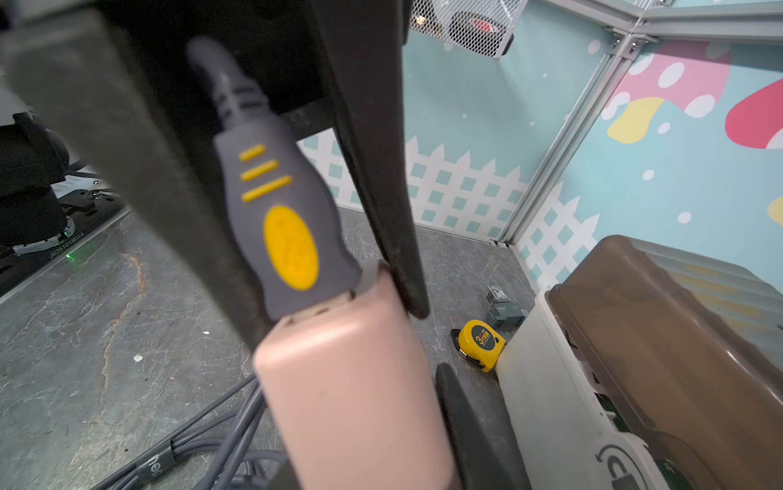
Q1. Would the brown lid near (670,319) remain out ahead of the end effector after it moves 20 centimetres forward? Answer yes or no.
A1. no

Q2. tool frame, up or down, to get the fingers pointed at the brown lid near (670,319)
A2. down

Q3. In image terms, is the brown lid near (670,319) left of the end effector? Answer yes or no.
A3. no

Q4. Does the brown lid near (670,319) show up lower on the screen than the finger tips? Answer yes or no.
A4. no

